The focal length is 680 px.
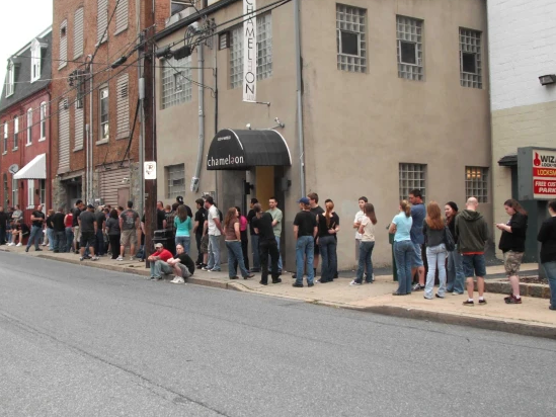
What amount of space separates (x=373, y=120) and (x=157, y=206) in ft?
20.9

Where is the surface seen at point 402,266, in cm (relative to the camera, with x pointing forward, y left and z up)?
(1242, -225, -106)

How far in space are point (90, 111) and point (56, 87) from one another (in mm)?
4873

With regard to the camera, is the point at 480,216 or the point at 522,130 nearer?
the point at 480,216

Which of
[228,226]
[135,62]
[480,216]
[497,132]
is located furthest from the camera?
[135,62]

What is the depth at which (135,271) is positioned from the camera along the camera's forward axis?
1810cm

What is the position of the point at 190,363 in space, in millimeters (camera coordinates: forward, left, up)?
(6953, 901, -1607)

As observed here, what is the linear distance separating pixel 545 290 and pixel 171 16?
49.5ft

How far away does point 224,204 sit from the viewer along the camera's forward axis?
1851cm

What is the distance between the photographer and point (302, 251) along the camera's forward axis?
1405cm

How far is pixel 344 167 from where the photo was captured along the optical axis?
54.2 feet

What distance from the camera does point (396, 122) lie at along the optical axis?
1751 centimetres

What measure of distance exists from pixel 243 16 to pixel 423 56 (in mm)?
5004

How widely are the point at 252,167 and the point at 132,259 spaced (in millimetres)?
6041

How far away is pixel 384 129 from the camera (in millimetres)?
17273

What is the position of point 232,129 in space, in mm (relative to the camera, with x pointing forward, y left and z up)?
(17893, 1204, 2091)

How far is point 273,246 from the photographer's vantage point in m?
14.5

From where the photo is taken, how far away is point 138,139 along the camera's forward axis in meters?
23.7

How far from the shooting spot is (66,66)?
30.3 meters

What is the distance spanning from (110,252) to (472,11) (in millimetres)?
13405

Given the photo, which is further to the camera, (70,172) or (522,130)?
(70,172)

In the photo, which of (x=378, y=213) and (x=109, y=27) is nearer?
(x=378, y=213)

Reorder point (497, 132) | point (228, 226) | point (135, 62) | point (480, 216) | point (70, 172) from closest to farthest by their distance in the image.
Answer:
point (480, 216)
point (228, 226)
point (497, 132)
point (135, 62)
point (70, 172)
